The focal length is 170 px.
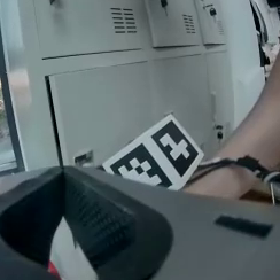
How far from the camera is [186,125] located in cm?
54.5

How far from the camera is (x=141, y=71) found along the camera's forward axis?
374 millimetres

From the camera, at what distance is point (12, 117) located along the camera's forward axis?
65.9 cm

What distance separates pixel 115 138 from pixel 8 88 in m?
0.620

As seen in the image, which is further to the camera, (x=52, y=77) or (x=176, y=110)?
(x=176, y=110)

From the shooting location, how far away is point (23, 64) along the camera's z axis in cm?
21.5

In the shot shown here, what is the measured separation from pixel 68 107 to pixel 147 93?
19.2 cm

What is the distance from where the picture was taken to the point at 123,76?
34.1cm

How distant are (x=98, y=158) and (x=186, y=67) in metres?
0.353

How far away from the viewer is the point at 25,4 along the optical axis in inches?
6.82

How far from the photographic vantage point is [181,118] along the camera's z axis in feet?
1.707

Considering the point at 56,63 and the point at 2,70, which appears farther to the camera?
the point at 2,70

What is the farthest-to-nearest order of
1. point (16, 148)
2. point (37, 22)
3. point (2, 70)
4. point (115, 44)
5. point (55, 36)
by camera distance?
point (16, 148) → point (2, 70) → point (115, 44) → point (55, 36) → point (37, 22)

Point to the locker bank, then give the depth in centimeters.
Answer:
(106, 9), 27.8 centimeters

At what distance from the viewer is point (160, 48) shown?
40.4cm

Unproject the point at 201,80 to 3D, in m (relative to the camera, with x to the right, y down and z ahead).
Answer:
(0.203, -0.174, 0.568)

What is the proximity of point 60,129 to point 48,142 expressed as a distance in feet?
0.105

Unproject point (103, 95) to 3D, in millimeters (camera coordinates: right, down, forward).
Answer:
(-64, -81, 320)
